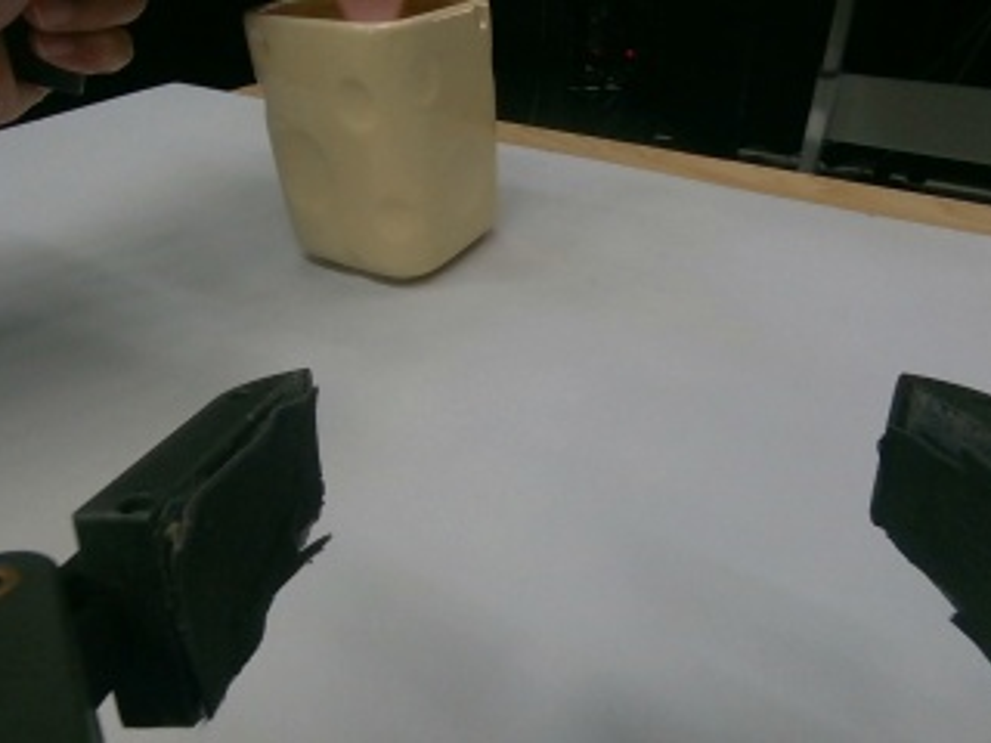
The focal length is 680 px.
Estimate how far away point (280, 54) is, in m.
0.262
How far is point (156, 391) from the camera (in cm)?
25.2
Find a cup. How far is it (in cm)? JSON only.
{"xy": [382, 131], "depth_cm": 26.3}
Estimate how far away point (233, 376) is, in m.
0.258
